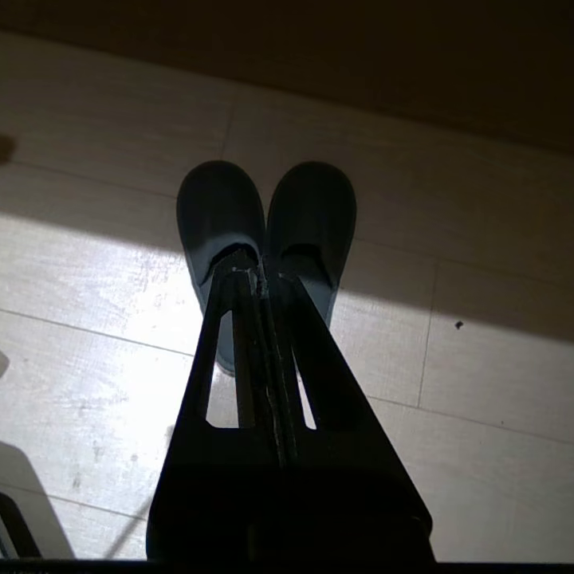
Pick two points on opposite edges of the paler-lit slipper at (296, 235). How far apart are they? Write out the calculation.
Real span ≈ 10.5 cm
Endpoints: (267, 227), (348, 250)
Apparent span = √((348 − 267)² + (250 − 227)²) = 84 px
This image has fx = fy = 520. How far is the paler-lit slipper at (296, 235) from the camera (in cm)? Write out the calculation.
Depth = focal length × real span / apparent span = 520 × 10.5 / 84 = 65.0 cm
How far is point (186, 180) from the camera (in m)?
0.680
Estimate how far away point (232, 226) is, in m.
0.598
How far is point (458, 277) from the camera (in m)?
0.666
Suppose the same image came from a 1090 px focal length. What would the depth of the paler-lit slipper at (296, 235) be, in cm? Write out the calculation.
Depth = focal length × real span / apparent span = 1090 × 10.5 / 84 = 136.2 cm
